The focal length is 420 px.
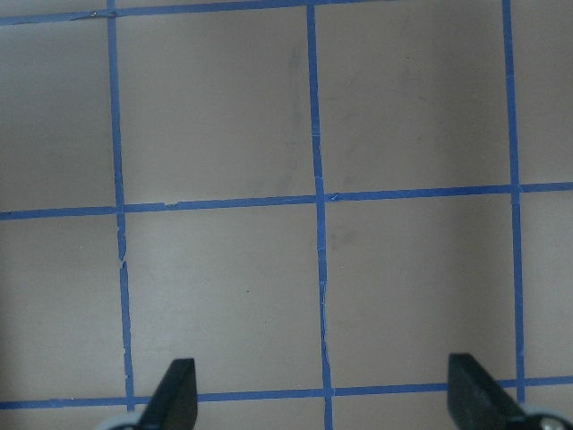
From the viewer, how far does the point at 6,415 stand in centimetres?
51.6

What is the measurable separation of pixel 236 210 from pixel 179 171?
8.3 cm

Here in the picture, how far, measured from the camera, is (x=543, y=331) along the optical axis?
1.656 ft

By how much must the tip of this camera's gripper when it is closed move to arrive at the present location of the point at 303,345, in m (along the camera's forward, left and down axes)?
(0.348, -0.006, 0.100)

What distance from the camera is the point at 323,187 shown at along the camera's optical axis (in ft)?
1.65

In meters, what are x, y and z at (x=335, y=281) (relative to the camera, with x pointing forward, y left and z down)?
(0.506, -0.058, 0.079)

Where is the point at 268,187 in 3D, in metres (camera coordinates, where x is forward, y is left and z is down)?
(0.502, 0.024, -0.035)

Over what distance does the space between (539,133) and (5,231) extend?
65.8 cm

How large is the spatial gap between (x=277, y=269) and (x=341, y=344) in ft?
0.40

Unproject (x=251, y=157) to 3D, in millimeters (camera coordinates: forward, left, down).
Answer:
(501, 44, -72)

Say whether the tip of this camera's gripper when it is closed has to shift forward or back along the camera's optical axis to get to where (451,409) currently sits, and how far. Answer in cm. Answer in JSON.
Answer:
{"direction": "back", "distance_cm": 1.8}

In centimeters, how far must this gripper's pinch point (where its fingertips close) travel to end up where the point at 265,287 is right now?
35.0

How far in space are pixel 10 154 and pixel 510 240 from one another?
61.6 cm

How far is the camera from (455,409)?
0.14 m

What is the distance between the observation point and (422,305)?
505 millimetres

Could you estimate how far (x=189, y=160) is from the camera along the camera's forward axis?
0.50 metres

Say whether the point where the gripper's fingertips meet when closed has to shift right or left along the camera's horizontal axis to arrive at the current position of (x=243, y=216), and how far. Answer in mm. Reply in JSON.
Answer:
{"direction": "left", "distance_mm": 65}

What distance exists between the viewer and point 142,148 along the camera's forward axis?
50.2 cm

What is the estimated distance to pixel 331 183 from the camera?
1.645 feet

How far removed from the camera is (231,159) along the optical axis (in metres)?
0.50

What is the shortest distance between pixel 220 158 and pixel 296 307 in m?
0.20

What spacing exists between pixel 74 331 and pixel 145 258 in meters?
0.13
